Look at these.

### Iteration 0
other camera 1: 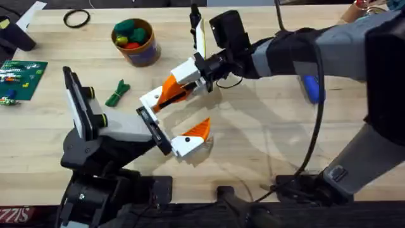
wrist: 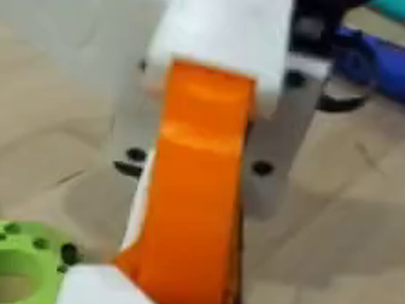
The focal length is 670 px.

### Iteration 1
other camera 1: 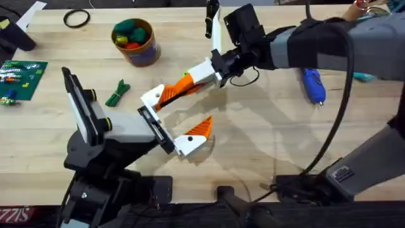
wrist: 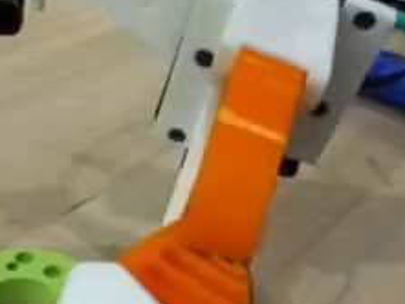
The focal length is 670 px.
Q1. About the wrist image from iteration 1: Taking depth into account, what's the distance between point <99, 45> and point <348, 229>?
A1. About 12.4 inches

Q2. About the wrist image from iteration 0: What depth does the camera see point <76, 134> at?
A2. About 18.7 inches

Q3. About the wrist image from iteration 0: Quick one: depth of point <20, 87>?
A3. About 20.3 inches

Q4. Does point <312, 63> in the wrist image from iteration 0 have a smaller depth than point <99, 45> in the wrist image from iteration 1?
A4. Yes

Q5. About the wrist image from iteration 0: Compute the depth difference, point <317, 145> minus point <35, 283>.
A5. About 5.8 inches

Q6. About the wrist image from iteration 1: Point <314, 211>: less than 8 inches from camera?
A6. No

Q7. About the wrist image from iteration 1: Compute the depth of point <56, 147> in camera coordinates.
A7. About 19.2 inches

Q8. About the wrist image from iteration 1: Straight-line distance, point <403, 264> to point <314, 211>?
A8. About 2.8 inches

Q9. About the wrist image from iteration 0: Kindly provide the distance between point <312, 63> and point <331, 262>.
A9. About 8.5 inches

